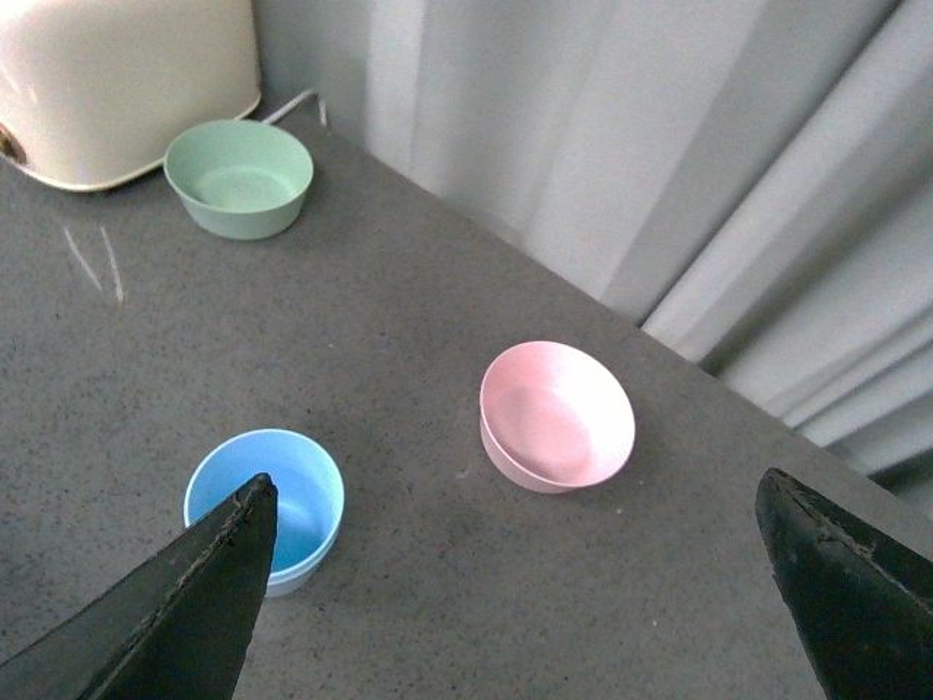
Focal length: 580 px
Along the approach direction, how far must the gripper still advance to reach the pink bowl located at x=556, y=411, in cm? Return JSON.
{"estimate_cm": 31.9}
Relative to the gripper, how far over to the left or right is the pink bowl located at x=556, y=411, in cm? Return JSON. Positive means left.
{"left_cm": -6.5}
